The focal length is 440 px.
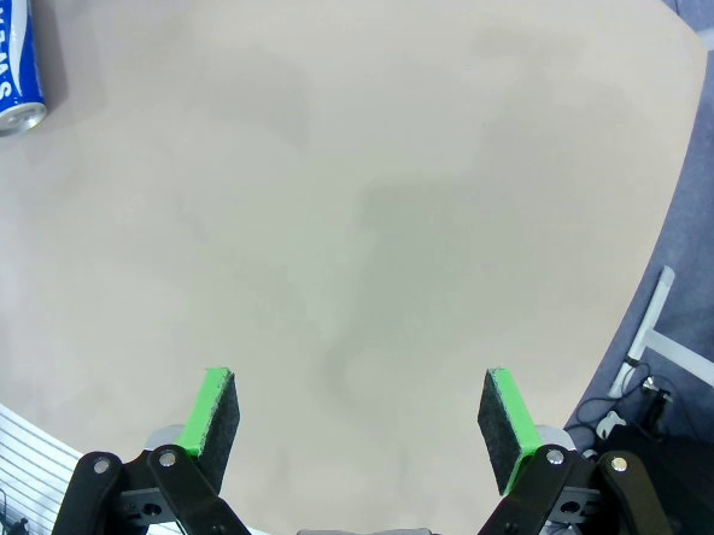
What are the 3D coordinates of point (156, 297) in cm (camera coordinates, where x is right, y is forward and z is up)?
(-15.5, 31.2, -2.2)

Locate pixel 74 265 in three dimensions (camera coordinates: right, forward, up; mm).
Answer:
(-229, 303, 2)

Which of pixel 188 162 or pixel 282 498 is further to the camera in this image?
pixel 282 498

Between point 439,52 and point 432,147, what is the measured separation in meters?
0.073

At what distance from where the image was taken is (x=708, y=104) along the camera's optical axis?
3.980 feet

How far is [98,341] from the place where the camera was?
1.033 ft

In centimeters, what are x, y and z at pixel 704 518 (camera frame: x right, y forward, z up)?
(93.0, 75.3, -67.5)

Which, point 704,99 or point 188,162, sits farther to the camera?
point 704,99

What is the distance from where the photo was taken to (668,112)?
0.320 metres

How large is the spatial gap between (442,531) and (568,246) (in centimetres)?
31.8

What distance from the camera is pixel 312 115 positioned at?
0.971ft

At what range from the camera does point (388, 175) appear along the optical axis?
310 millimetres

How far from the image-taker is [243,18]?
280mm

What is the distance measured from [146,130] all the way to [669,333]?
5.909 ft

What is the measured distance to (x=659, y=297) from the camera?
1333 mm

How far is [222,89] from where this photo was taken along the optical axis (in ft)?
0.946

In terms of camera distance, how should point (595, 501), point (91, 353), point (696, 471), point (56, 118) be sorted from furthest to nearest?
point (696, 471), point (91, 353), point (56, 118), point (595, 501)

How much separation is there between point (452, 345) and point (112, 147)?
313mm

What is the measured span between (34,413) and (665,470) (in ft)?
4.853

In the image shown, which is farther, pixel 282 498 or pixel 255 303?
pixel 282 498

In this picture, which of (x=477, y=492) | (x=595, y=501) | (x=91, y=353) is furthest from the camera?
(x=477, y=492)

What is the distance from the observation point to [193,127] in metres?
0.291

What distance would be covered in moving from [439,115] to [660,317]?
1.558m
